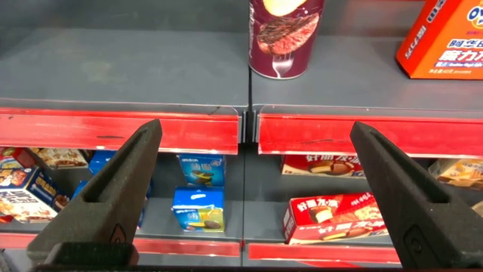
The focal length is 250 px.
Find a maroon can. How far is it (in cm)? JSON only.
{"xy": [284, 19], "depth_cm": 20.5}
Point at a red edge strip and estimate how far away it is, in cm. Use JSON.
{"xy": [13, 241], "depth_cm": 55.5}
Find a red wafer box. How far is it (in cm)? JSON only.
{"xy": [324, 218], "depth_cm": 43.8}
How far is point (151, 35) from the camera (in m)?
0.31
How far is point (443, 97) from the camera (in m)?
0.24
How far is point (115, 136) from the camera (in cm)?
24.9
